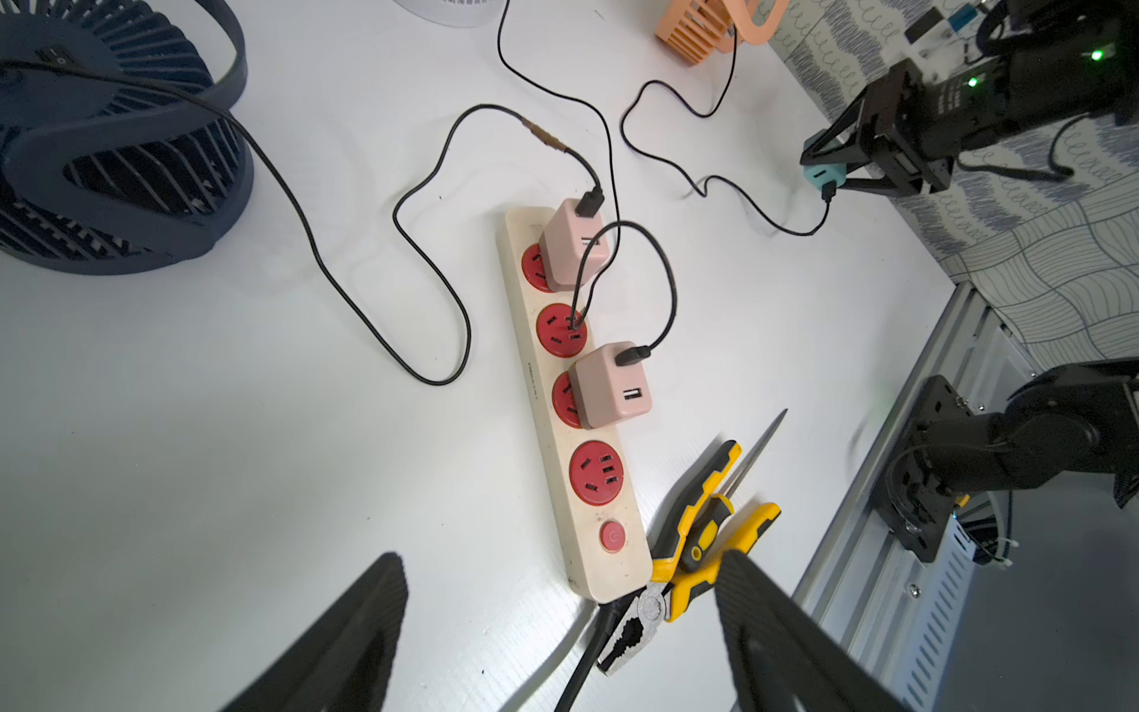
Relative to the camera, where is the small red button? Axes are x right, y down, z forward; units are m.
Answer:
(0.029, 0.105, 0.234)
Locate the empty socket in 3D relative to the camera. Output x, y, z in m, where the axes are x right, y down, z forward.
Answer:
(0.022, 0.073, 0.243)
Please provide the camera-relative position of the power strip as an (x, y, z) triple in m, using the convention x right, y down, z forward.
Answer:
(0.031, 0.123, 0.230)
